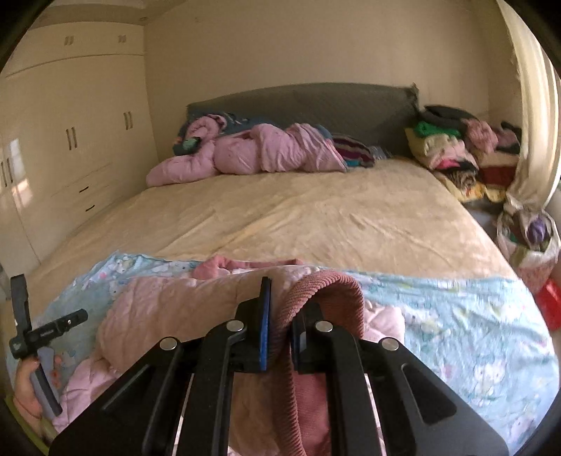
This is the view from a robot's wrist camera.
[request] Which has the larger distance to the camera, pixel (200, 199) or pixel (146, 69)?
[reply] pixel (146, 69)
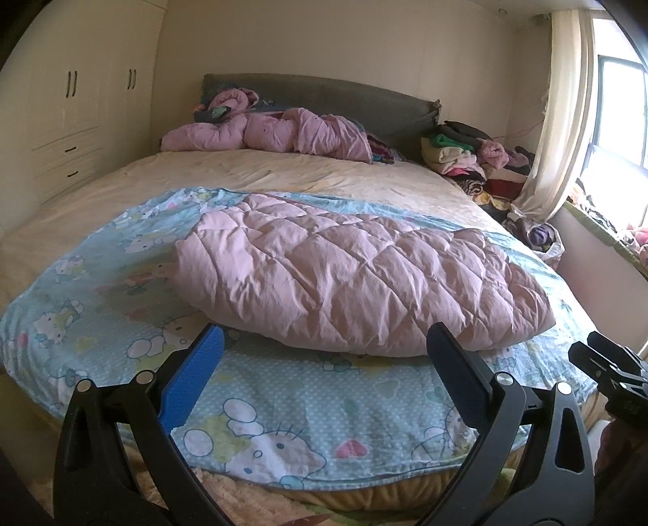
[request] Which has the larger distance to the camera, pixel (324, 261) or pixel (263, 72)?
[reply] pixel (263, 72)
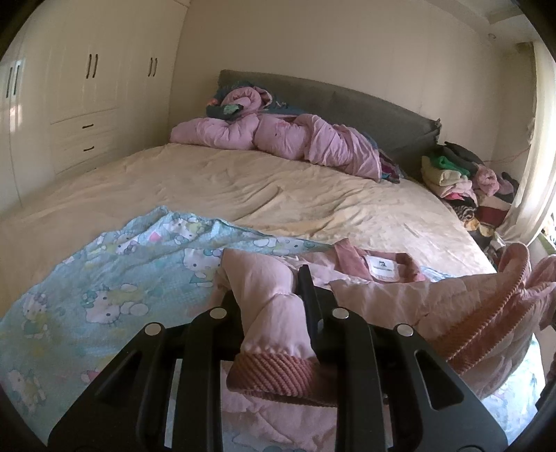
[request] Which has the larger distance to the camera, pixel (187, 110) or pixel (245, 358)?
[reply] pixel (187, 110)
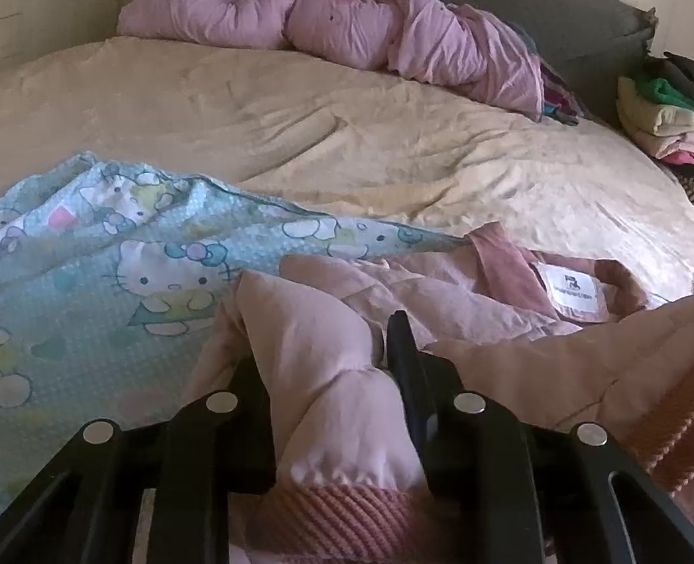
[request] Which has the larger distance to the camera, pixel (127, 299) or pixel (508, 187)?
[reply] pixel (508, 187)
